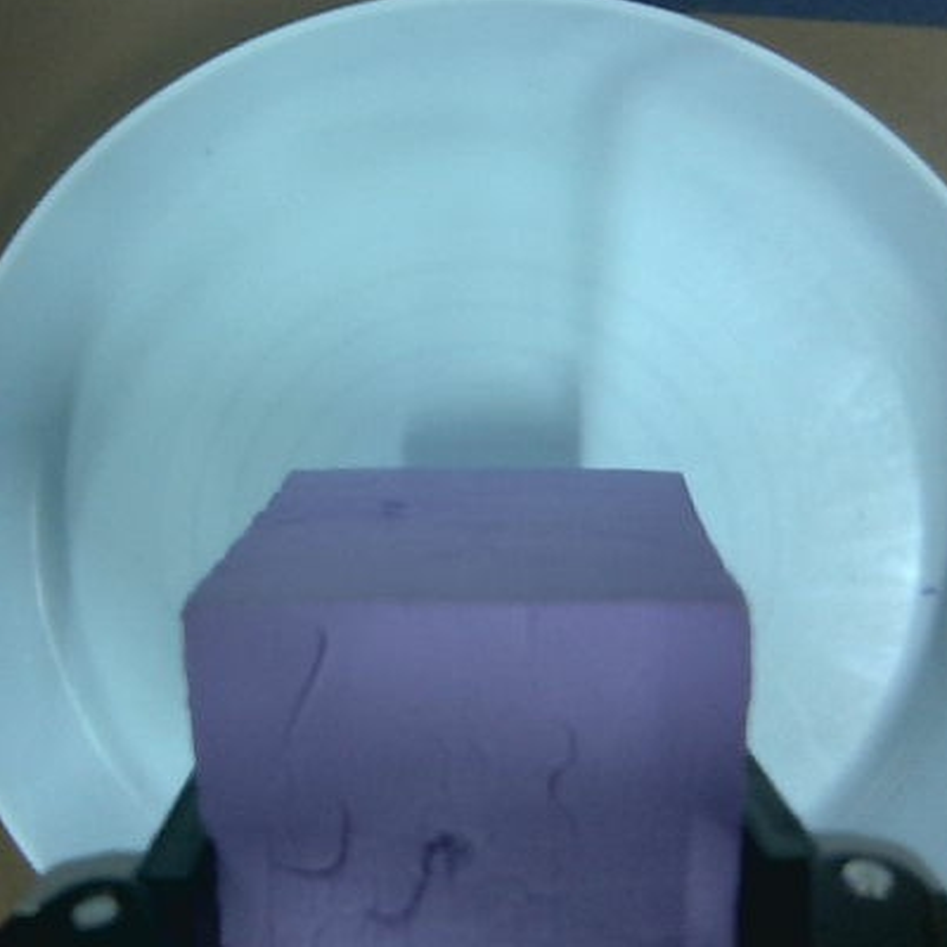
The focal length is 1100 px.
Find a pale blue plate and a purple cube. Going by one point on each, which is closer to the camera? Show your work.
Pale blue plate: pixel (214, 519), depth ≈ 19.9 cm
Purple cube: pixel (465, 723), depth ≈ 11.7 cm
Depths: 11.7 < 19.9
Answer: purple cube
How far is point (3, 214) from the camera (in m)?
0.197
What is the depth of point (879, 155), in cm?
17.2
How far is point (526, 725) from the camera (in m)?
0.117
